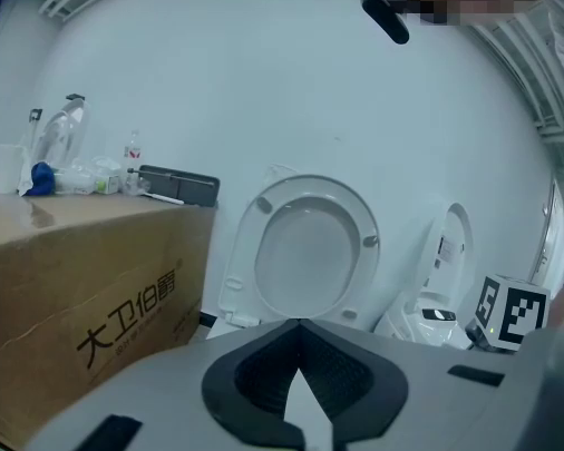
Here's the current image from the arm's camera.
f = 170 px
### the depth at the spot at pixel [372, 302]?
It's about 722 mm away.

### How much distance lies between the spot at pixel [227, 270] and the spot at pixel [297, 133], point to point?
Somewhere around 565 mm.

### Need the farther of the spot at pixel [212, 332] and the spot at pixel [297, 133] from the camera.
the spot at pixel [297, 133]

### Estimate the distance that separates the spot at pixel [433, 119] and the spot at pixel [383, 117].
308 mm

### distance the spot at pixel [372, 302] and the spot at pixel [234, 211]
~784 mm

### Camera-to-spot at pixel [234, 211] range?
About 676 mm.

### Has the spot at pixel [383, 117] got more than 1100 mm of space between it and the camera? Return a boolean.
False

